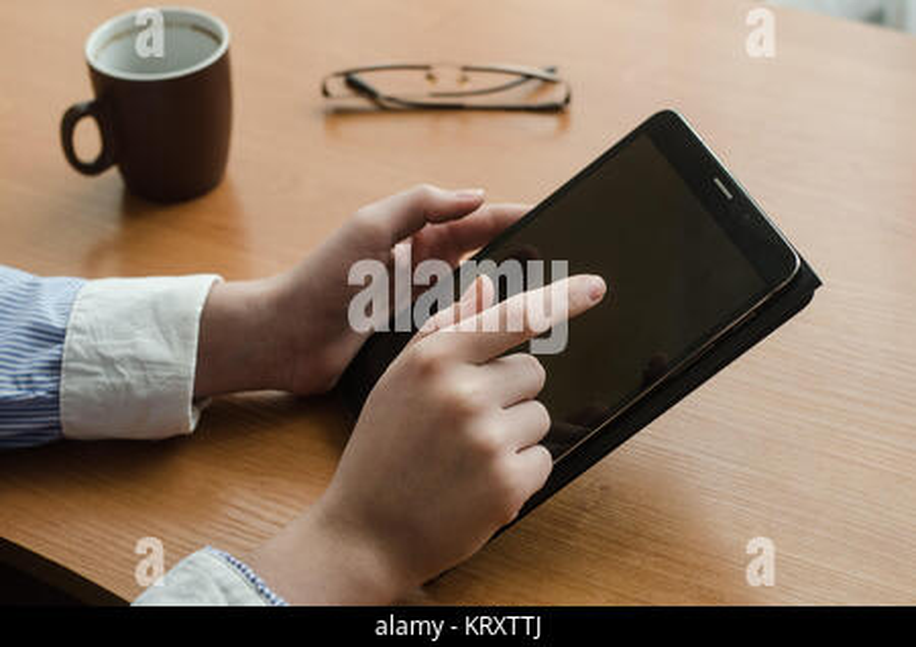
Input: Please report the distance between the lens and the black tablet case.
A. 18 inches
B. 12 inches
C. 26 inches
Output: C
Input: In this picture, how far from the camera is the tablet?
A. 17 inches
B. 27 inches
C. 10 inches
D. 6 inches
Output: B
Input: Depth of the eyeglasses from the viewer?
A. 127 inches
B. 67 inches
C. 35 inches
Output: C
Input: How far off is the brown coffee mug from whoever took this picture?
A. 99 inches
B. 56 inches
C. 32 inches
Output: C
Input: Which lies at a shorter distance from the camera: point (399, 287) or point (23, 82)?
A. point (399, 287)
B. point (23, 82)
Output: A
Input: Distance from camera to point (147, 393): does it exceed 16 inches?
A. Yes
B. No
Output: A
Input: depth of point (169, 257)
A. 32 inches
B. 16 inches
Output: A
